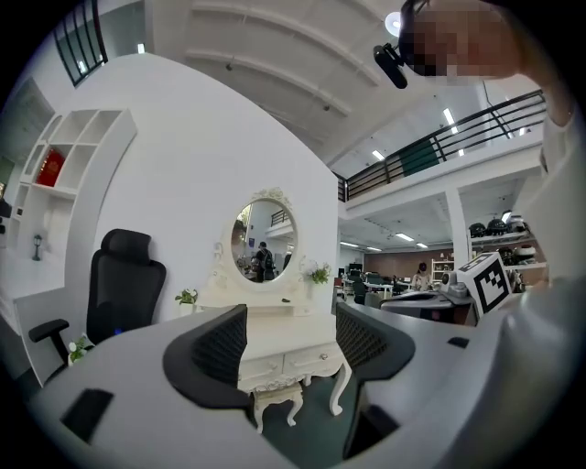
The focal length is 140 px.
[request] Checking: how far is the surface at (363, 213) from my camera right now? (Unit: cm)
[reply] 329.4cm
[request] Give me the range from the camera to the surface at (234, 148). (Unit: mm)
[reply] 892mm
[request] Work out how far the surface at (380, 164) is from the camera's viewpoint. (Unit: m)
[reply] 3.070m
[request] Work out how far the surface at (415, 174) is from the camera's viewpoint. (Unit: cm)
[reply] 209.5cm
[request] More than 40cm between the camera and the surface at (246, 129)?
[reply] Yes
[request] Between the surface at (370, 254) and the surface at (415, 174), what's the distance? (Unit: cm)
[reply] 471.2cm
